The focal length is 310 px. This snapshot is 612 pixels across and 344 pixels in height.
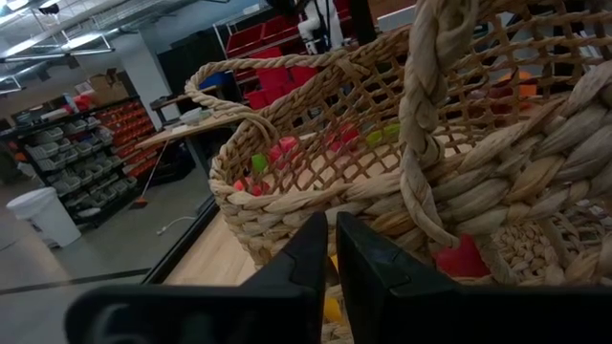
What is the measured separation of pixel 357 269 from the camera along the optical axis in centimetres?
8.0

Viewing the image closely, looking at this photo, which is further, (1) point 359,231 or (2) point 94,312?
(1) point 359,231

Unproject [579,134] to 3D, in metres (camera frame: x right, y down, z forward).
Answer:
(0.081, -0.012, 0.091)

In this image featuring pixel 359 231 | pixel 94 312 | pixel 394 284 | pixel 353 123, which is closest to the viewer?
pixel 94 312

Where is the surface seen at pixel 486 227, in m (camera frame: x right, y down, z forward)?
(0.057, 0.017, 0.098)

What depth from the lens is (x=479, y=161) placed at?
95mm

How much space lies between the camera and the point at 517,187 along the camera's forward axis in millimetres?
98

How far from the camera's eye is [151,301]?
1.30 inches

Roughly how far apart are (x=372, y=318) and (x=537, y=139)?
0.076 m

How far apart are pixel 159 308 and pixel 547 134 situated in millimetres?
112

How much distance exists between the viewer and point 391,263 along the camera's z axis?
6.8cm

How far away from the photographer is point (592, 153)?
93mm

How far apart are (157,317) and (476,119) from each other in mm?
310

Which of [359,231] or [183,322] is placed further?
[359,231]

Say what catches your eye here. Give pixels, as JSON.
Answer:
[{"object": "basket handle", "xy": [426, 124]}]

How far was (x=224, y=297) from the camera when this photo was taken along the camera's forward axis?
3.4 centimetres

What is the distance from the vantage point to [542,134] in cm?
9.5
